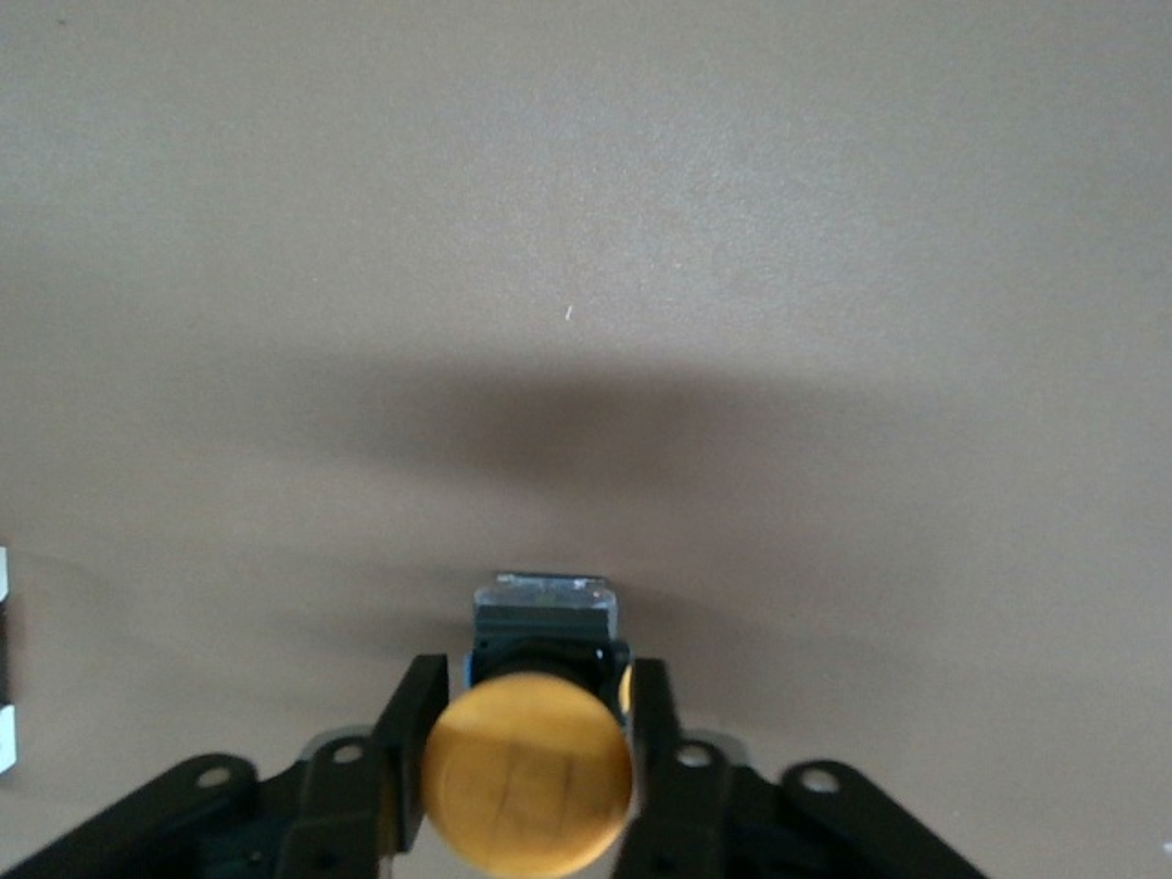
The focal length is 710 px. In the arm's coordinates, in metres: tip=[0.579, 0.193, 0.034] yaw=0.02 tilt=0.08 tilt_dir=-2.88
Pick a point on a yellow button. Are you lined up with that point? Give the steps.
Yellow button: pixel (526, 770)
Where the gripper would land: (543, 700)
Offset right in the picture ≈ 0.002 m
Offset up in the picture ≈ 0.007 m, after correcting for the viewing angle (in raw pixels, the point is below the landing spot)
Picture right, in the arm's axes = (cos(yaw), sin(yaw)) = (cos(0.02), sin(0.02)) = (1.000, 0.020)
Picture up, in the arm's axes = (-sin(yaw), cos(yaw)) = (-0.020, 1.000)
Move = offset right × picture right + offset up × picture up = 0.002 × (1.000, 0.020) + 0.007 × (-0.020, 1.000) = (0.002, 0.007) m
New position = tip + move = (0.579, 0.193) + (0.002, 0.007) = (0.581, 0.200) m
Distance to move = √(0.002² + 0.007²) = 0.007 m
Lined up (within 0.02 m)? 0.007 < 0.02, so yes
